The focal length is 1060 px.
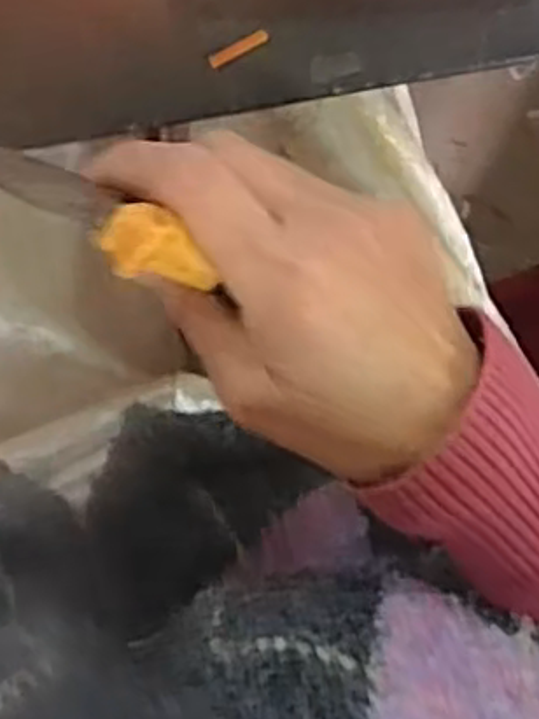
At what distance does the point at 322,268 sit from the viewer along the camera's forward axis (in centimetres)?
29.4

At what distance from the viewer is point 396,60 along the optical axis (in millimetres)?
365

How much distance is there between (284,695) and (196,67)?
0.667ft

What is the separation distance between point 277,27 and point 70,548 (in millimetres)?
212

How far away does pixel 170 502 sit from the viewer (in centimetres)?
43.2

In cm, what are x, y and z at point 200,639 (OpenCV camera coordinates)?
(-2.1, 8.6, 34.9)

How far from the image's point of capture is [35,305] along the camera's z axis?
49.9 cm

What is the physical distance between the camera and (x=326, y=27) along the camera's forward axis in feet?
1.185

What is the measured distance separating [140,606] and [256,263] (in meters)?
0.183

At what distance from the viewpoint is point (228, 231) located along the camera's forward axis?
287 mm

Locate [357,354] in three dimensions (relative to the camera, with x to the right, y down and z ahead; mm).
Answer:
(25, -2, 300)

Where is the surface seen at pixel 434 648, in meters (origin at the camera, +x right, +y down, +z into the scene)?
(0.049, 0.083, 0.322)

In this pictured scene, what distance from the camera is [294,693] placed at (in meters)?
0.305

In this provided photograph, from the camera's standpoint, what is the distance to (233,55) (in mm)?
361

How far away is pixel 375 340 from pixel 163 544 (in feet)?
0.540

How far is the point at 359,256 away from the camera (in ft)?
0.975
